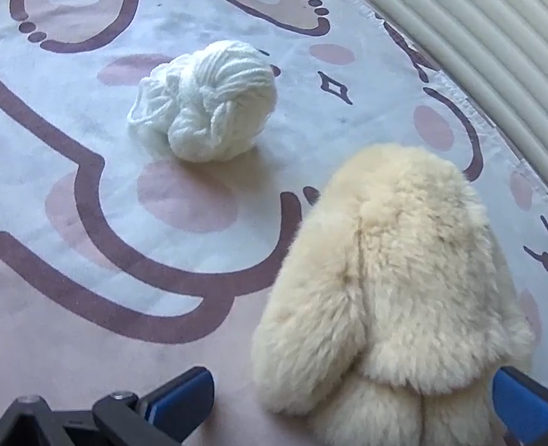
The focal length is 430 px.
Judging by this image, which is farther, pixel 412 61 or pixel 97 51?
pixel 412 61

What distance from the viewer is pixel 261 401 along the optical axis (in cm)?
15.8

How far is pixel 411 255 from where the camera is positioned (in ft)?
0.492

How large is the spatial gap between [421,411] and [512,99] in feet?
1.142

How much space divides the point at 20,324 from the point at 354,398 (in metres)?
0.131

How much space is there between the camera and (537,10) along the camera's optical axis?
0.316 m

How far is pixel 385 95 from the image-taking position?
342mm

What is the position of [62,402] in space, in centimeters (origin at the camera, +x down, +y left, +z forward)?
(6.2, 8.0, 13.4)

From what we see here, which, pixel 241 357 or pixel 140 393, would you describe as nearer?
pixel 140 393

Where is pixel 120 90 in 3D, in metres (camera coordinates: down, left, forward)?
(-0.076, 0.091, 0.231)

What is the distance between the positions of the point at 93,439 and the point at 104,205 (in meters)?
0.125

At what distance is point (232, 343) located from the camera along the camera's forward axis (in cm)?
17.4

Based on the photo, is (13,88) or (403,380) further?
(13,88)

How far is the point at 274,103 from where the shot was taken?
20.0 cm

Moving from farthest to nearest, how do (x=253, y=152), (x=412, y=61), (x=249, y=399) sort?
(x=412, y=61) > (x=253, y=152) > (x=249, y=399)

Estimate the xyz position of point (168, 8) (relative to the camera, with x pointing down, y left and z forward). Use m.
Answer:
(-0.164, 0.087, 0.298)

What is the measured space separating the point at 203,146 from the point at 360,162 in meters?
0.074

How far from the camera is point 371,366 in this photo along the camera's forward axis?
146 millimetres

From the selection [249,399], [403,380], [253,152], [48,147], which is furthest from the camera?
[253,152]

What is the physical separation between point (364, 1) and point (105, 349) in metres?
0.445

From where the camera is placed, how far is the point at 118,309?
16.4 cm

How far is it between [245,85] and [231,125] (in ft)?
0.066

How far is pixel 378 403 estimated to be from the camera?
0.467 feet
